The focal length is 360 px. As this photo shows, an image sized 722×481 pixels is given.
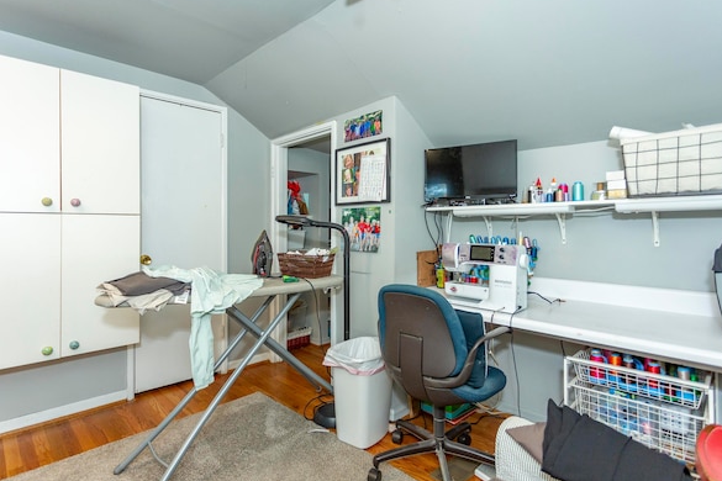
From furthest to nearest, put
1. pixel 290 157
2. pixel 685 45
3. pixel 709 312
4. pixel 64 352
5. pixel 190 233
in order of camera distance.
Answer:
pixel 290 157
pixel 190 233
pixel 64 352
pixel 709 312
pixel 685 45

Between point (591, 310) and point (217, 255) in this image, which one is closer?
point (591, 310)

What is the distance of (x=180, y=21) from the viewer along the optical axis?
80.7 inches

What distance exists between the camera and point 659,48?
5.00 feet

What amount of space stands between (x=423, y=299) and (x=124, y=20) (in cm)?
228

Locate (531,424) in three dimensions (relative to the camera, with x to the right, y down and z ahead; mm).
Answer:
(564, 612, 1217)

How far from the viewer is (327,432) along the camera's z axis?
213 cm

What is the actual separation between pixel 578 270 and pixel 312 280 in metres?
1.56

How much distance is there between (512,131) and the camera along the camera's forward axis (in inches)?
86.3

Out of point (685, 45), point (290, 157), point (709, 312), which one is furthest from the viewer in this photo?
point (290, 157)

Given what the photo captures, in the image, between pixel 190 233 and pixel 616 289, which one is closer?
pixel 616 289

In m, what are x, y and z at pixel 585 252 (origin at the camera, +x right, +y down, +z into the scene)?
(1.30, 0.07, 2.11)

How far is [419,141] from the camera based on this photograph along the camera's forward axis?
8.07 feet

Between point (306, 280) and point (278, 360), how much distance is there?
1.57 meters

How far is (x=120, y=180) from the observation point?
7.31 feet

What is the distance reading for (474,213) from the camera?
2.32 metres

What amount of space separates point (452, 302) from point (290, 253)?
1009 millimetres

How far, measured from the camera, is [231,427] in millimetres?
2185

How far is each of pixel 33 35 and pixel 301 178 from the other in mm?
2406

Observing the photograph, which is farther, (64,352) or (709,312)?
(64,352)

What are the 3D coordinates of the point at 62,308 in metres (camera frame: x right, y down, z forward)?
(-1.72, 0.39, 2.05)

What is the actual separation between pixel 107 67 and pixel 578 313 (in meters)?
3.37

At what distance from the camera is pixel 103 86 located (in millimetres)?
2141
